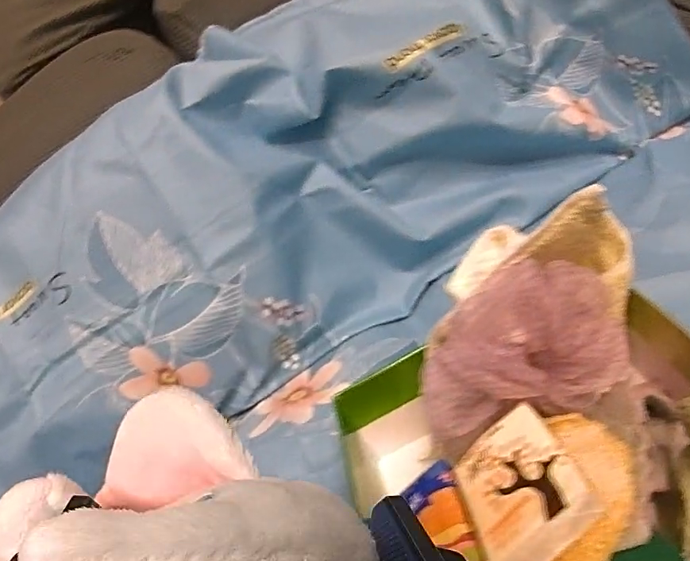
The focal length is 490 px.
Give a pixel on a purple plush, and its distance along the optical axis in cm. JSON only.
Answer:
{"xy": [534, 341], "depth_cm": 22.5}

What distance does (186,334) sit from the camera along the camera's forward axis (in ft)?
1.449

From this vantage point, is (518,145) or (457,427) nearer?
(457,427)

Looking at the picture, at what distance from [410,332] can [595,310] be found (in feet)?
0.895

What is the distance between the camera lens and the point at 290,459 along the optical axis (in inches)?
14.73

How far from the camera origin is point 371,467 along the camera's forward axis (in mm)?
308

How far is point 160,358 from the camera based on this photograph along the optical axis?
44.2 cm

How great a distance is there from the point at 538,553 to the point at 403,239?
0.381 metres

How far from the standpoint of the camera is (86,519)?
0.061 meters

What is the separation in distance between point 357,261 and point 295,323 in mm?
97

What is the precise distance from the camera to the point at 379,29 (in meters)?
0.472

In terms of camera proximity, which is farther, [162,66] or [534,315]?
[162,66]

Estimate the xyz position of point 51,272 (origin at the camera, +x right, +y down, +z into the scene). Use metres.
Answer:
(-0.298, -0.018, 0.441)

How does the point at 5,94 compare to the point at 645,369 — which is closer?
the point at 645,369

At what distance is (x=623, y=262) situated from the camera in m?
0.253

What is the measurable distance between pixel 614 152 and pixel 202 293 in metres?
0.503

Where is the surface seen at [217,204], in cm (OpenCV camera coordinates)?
(-11.6, -7.3, 44.4)

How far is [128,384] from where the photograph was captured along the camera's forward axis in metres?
0.440
